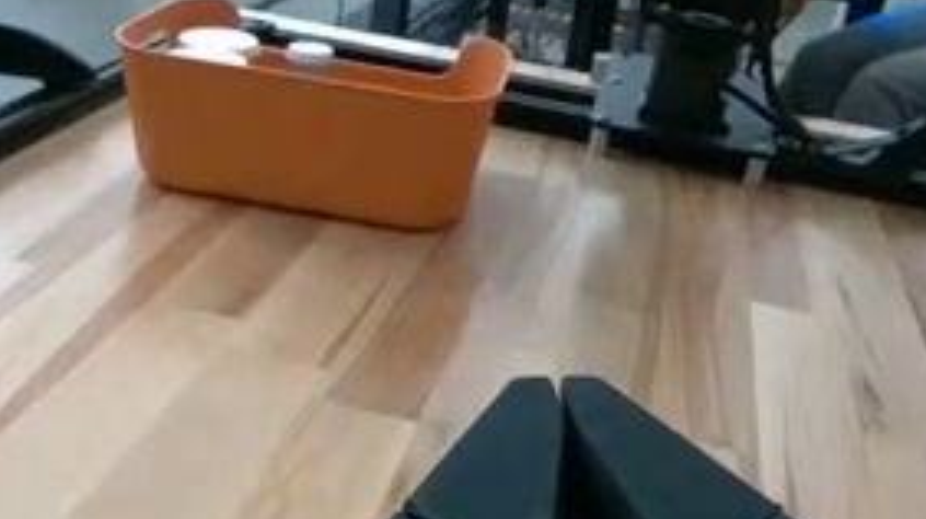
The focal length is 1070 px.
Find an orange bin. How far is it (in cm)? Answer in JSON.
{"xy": [349, 139], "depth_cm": 53.3}
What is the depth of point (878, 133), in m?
0.762
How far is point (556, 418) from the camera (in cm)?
9.3
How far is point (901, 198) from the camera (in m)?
0.707
